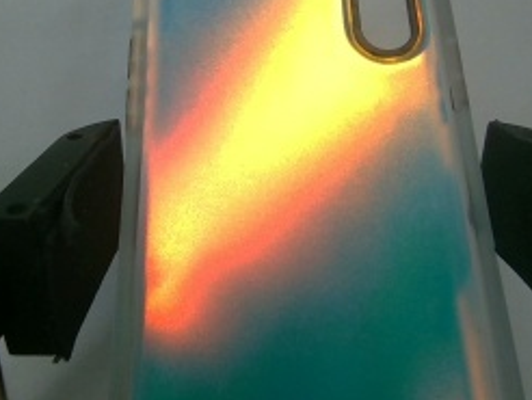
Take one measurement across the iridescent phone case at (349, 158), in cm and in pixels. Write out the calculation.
True size ≈ 6.4 cm
Endpoints: (128, 158), (476, 158)
Size in the image = 476 - 128 = 348 px
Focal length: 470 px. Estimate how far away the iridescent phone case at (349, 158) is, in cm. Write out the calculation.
Distance = focal length × true size / size in the image = 470 × 6.4 / 348 = 8.6 cm
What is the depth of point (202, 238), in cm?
8.2
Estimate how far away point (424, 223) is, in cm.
8.2
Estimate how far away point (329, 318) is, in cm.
7.7
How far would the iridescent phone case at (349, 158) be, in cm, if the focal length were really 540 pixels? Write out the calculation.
Distance = focal length × true size / size in the image = 540 × 6.4 / 348 = 9.9 cm
